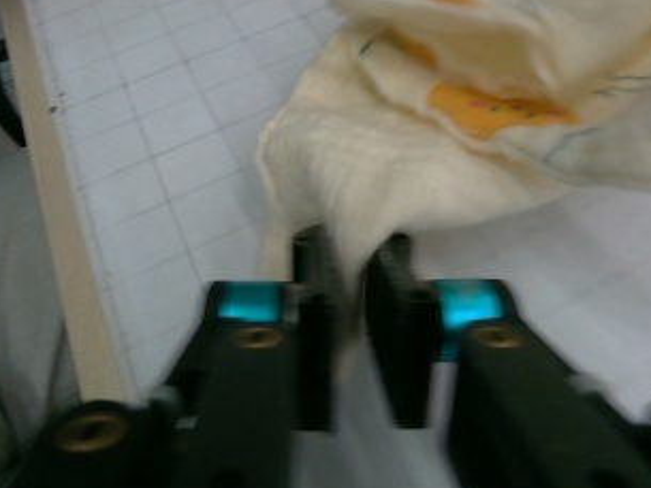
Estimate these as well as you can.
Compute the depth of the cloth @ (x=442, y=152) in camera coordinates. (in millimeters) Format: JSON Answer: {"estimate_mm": 122}
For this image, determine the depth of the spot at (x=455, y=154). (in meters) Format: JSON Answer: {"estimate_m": 0.12}
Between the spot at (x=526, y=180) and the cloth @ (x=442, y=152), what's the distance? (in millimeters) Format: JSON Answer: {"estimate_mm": 21}
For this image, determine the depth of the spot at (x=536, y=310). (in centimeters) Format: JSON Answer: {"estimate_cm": 11}
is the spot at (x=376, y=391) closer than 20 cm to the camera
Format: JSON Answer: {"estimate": true}
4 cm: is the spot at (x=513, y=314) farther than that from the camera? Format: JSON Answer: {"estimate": true}
